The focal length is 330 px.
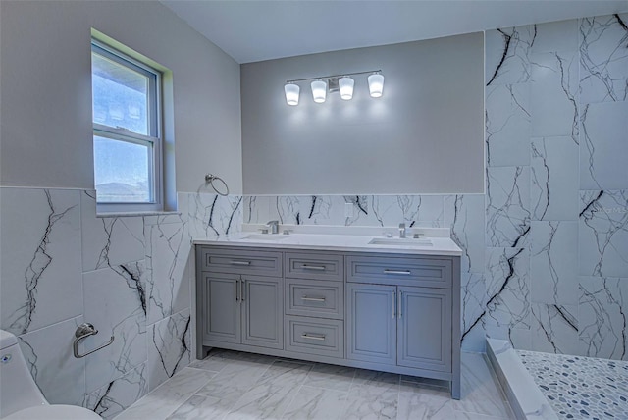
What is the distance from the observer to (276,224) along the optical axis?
288 cm

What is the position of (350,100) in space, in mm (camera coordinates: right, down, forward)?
(308, -917, 2730)

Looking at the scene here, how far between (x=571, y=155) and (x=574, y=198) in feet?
1.02

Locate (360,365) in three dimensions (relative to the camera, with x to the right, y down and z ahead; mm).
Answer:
(299, 998, 2092)

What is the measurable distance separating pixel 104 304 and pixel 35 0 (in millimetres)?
1438

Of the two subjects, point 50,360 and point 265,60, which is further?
point 265,60

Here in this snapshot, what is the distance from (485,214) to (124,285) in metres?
2.50

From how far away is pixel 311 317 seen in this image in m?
2.19

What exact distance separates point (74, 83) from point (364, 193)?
2008 millimetres

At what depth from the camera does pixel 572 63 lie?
2.33m

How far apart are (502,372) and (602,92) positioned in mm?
2036

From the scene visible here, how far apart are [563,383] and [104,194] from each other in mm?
2968

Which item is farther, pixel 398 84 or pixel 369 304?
pixel 398 84

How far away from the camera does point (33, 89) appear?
55.1 inches

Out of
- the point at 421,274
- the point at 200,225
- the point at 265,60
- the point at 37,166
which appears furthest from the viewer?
the point at 265,60

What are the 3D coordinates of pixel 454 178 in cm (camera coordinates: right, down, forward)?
(110, -25, 254)

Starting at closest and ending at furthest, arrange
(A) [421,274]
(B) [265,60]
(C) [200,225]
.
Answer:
(A) [421,274] < (C) [200,225] < (B) [265,60]

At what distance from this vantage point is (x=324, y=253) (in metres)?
2.15

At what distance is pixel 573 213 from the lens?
234cm

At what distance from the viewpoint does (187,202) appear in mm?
2338

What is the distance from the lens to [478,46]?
97.6 inches

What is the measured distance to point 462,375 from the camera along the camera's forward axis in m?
2.21

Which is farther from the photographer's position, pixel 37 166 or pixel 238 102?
pixel 238 102
